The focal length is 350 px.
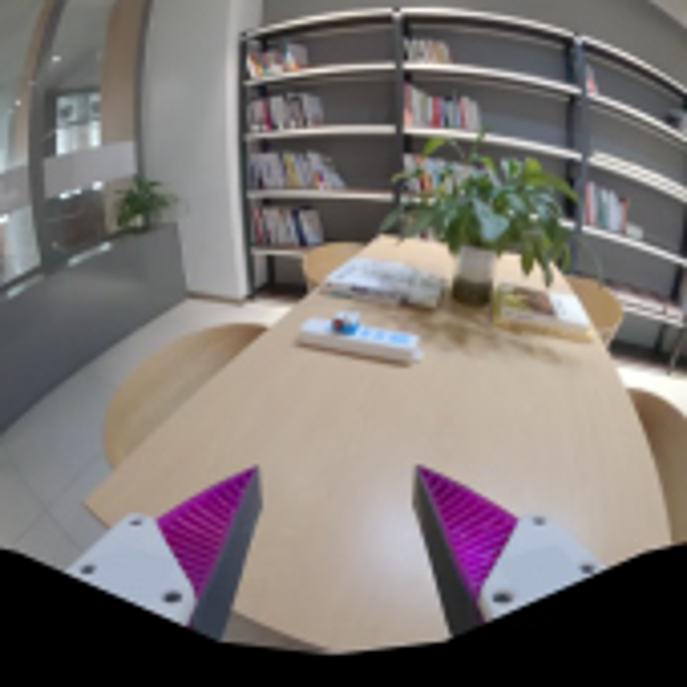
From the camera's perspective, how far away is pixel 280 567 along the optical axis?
0.889 ft

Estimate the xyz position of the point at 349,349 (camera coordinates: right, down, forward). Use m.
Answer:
(0.010, 0.010, 0.575)

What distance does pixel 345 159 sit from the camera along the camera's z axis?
213.5cm

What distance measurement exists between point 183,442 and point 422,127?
1.987 m

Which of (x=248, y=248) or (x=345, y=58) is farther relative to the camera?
(x=248, y=248)

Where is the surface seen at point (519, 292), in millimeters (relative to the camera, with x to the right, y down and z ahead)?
(396, -111, 721)

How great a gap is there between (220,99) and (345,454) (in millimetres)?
2401

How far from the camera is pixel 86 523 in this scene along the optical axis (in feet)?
3.057

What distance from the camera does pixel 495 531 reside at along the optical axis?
94mm

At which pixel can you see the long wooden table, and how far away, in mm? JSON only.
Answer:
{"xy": [385, 430], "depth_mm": 431}

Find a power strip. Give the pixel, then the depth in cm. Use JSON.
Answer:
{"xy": [357, 337], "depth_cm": 56.6}

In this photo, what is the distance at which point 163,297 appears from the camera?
242.3cm

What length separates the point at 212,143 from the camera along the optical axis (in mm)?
1999

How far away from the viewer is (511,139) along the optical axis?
153.2 cm

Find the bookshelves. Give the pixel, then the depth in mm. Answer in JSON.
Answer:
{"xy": [406, 107], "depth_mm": 1648}

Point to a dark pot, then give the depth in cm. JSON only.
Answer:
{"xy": [474, 276], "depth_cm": 72.7}

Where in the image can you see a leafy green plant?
(486, 200)

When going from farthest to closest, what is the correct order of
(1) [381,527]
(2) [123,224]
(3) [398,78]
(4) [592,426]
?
1. (2) [123,224]
2. (3) [398,78]
3. (4) [592,426]
4. (1) [381,527]

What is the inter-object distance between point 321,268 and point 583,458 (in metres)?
0.974

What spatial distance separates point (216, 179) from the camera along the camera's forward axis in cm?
212.4

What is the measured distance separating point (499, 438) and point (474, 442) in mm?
35

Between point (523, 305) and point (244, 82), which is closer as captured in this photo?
point (523, 305)
